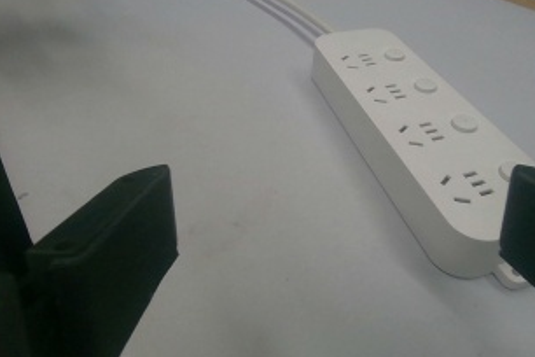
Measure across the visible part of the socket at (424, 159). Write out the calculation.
Physical size ≈ 7.1 cm
Edges: (384, 186), (484, 119)
Apparent size = √((484 - 384)² + (186 - 119)²) = 120 px
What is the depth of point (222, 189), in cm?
21.8
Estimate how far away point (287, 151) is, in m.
0.243
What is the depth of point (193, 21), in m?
0.374
